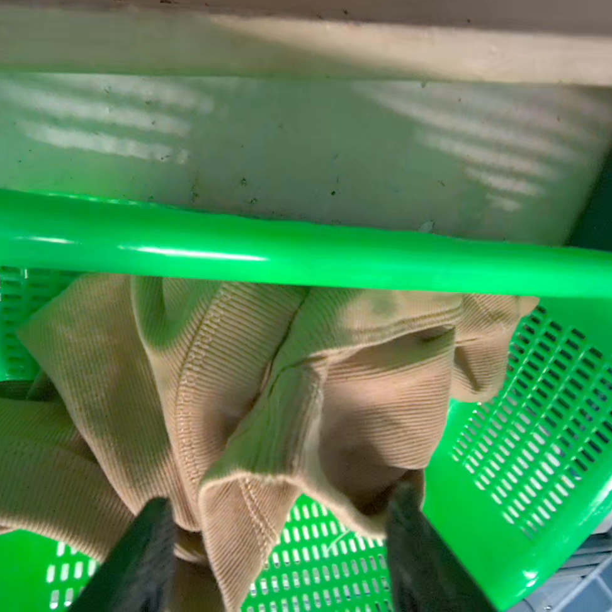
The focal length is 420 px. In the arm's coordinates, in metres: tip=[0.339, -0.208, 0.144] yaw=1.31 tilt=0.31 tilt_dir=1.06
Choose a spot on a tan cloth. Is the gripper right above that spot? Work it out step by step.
Tan cloth: pixel (238, 398)
Going straight down, the gripper lands at: (231, 347)
Gap right in the picture ≈ 0.000 m
Gap up in the picture ≈ -0.015 m
Picture right, in the arm's axes = (cos(yaw), sin(yaw)) = (cos(1.31), sin(1.31)) = (0.258, 0.966)
Picture up, in the arm's axes = (-sin(yaw), cos(yaw)) = (-0.966, 0.258)
Move = gap right · picture right + gap up · picture up = 0.000 · (0.258, 0.966) + (-0.015) · (-0.966, 0.258) = (0.014, -0.004) m
Target = tip + move = (0.339, -0.208) + (0.014, -0.004) = (0.353, -0.212) m
Length of the move = √(0.014² + (-0.004)²) = 0.015 m
Lined up (within 0.02 m)? 0.015 < 0.02, so yes
